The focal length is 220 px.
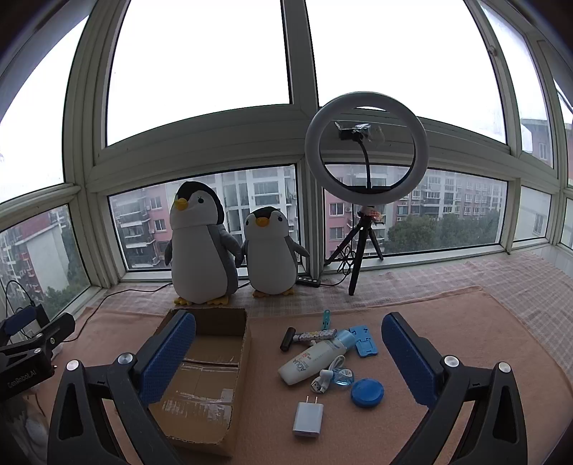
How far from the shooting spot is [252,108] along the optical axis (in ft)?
1.48

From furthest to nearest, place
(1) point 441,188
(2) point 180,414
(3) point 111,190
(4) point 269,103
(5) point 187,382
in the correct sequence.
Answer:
(1) point 441,188 → (3) point 111,190 → (4) point 269,103 → (5) point 187,382 → (2) point 180,414

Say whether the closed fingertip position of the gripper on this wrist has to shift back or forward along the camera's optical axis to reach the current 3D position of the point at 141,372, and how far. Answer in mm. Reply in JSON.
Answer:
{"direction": "back", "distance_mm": 71}

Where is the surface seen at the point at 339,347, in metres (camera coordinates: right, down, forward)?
(0.087, 0.166, 0.338)

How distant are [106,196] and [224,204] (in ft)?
1.46

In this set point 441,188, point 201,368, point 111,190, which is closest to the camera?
point 201,368

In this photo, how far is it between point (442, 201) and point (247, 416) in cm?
79.2

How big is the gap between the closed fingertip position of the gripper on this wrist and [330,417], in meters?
0.23

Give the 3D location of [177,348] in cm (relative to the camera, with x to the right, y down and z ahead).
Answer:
(-5.1, 4.6, 8.5)

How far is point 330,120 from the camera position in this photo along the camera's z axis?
35.7 cm

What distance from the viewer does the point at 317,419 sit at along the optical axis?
22.1cm

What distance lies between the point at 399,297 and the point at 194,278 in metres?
0.51

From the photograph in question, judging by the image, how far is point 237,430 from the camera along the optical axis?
216 millimetres

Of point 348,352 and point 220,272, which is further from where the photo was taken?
point 220,272

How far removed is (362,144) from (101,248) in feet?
2.77

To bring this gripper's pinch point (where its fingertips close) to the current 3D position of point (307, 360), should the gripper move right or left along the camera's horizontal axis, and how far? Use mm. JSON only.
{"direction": "right", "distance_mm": 31}

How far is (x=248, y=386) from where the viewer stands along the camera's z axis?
300mm

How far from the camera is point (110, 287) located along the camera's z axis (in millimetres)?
601

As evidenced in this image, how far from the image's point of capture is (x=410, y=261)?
2.063 feet

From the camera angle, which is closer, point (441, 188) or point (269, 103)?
point (269, 103)

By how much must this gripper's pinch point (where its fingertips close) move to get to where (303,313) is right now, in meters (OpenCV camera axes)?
(0.034, 0.108, 0.347)

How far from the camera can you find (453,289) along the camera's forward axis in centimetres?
47.1

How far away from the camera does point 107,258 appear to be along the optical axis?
58.1 cm

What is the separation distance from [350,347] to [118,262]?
30.48 inches

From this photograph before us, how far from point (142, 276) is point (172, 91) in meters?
0.60

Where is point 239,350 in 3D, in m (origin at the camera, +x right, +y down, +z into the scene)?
(-0.088, 0.186, 0.368)
